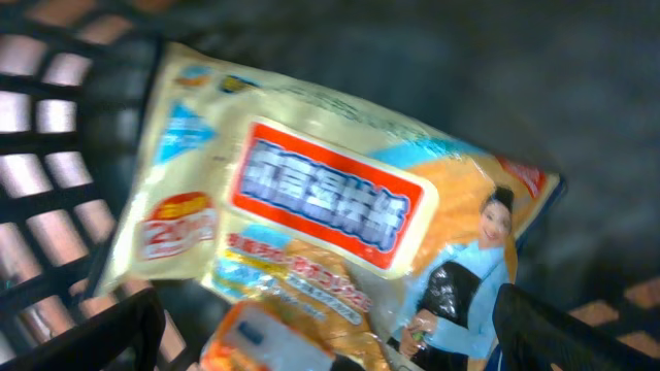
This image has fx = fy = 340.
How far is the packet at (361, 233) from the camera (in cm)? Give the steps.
Real size ≈ 17.5 cm
Edges: (138, 168), (514, 278)
Size in pixels = sqrt((514 - 138)^2 + (278 - 168)^2) = 392 px
Distance = focal length * real size / size in pixels = 340 * 17.5 / 392 = 15.2 cm
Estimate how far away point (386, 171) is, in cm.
14.9
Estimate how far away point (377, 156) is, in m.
0.15
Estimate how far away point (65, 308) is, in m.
0.14
